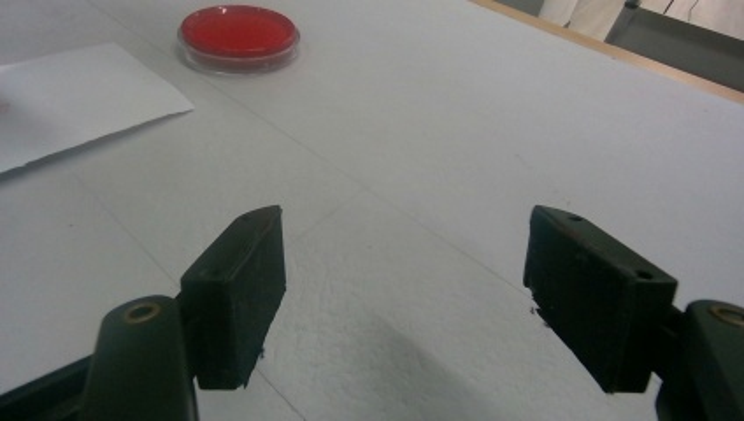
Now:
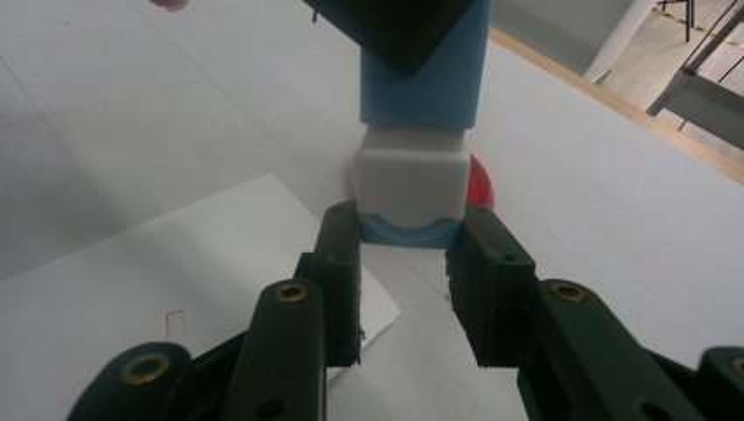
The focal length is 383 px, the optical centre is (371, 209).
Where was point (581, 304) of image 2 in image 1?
on the gripper
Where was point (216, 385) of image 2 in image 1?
on the gripper
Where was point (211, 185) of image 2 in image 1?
[58, 49]
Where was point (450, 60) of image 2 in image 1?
out of view
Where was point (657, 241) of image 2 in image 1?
[455, 70]
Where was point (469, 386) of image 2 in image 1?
[236, 142]
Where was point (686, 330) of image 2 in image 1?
[451, 115]
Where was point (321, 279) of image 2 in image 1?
on the gripper
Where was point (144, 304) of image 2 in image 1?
out of view
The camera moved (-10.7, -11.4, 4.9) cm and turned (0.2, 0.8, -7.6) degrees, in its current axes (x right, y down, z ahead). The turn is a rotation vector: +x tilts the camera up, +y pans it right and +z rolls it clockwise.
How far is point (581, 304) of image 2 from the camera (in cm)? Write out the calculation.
Match in image 1: it moves with the camera, so can't triangulate
Estimated depth ≈ 6.6 cm
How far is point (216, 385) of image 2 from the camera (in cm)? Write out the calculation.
Match in image 1: it moves with the camera, so can't triangulate
Estimated depth ≈ 6.2 cm
